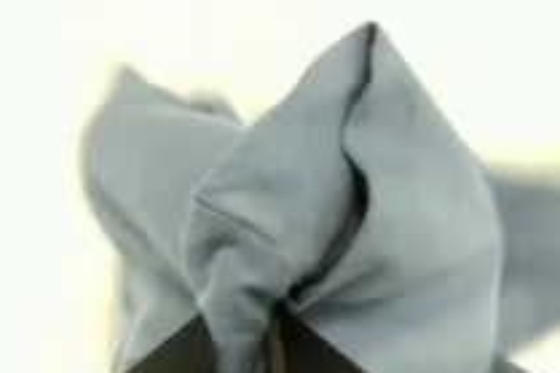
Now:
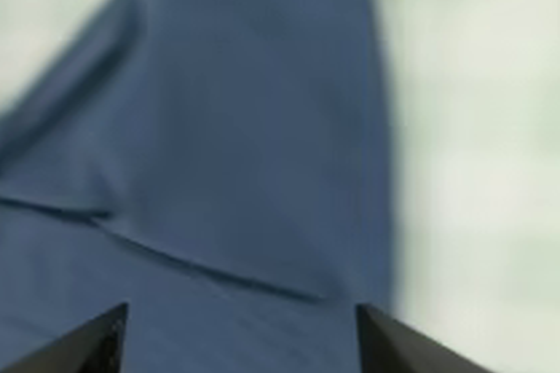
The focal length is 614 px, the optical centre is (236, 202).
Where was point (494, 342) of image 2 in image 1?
out of view
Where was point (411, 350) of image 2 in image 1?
on the gripper
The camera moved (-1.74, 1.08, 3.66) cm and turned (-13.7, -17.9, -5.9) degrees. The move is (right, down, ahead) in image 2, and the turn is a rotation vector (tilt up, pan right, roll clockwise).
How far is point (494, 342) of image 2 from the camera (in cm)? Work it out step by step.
Match in image 1: out of view, so can't triangulate
Depth by eye: about 32.0 cm
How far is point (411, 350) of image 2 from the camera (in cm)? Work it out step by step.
Match in image 1: it moves with the camera, so can't triangulate
Depth by eye: about 15.6 cm
